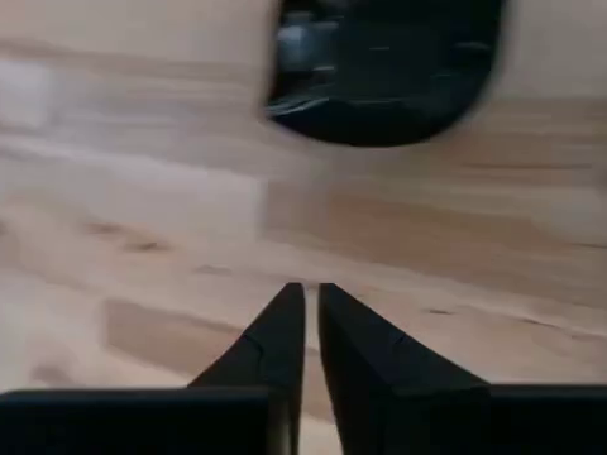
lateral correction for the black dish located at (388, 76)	Right.
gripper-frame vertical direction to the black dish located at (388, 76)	Up.
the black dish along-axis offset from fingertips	0.079 m.
